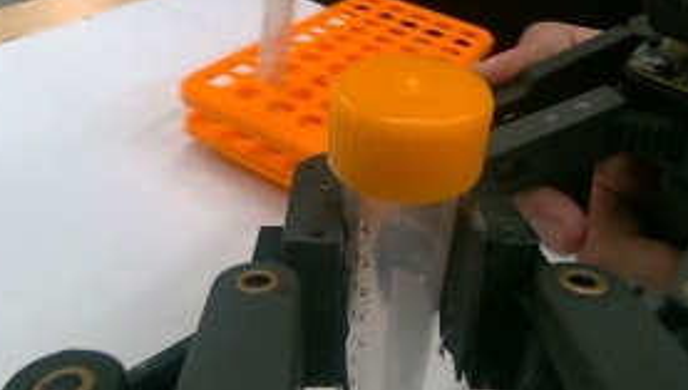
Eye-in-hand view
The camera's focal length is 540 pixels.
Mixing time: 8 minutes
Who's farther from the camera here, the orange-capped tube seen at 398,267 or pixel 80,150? Pixel 80,150 is farther.
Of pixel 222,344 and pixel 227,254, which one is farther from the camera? Probably pixel 227,254.
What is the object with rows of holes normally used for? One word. Holding
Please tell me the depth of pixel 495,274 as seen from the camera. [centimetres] 7.8 centimetres, roughly.
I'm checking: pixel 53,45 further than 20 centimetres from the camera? yes
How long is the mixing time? The mixing time is 8 minutes.
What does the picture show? A black gripper holds a clear tube with an orange cap, with an orange rack on a white surface and a person's hand behind it.
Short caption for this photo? Gripper holding an orange-capped tube
